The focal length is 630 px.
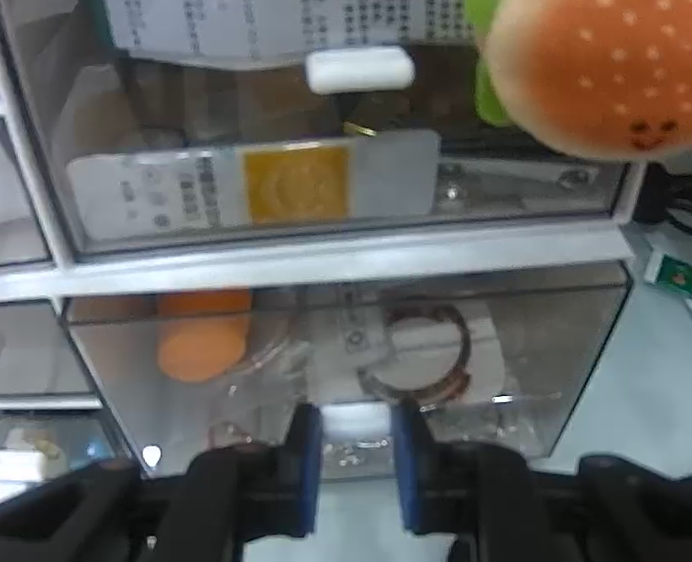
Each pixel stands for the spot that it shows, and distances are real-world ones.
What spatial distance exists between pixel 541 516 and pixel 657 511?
0.062 ft

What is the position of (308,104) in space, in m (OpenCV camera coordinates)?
(-0.008, -0.035, 0.122)

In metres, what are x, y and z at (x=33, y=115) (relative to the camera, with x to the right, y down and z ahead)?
(-0.064, -0.033, 0.112)

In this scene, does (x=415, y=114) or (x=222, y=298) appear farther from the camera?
(x=222, y=298)

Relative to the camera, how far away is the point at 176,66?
0.381ft

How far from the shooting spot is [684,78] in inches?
3.52

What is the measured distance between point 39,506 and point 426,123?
0.337 feet

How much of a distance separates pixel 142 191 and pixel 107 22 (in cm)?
3.8

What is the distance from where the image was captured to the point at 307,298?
0.152m

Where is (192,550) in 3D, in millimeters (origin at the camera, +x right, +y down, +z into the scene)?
(-19, 33, 70)

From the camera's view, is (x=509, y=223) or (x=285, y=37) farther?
(x=509, y=223)

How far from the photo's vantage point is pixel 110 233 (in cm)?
13.5

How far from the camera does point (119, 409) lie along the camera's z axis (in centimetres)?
17.1

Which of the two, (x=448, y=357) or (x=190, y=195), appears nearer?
(x=190, y=195)

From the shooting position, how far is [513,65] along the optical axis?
0.091 m

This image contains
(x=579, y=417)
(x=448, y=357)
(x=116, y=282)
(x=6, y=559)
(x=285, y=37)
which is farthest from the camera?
(x=579, y=417)

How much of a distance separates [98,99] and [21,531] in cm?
8.4

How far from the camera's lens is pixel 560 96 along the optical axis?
0.307ft

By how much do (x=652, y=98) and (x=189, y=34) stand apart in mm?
86

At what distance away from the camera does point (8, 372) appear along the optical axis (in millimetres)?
155

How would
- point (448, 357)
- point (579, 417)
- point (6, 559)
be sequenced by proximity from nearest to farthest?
1. point (6, 559)
2. point (448, 357)
3. point (579, 417)

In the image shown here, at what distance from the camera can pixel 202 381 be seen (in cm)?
16.8

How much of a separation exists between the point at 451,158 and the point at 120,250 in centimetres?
7.9
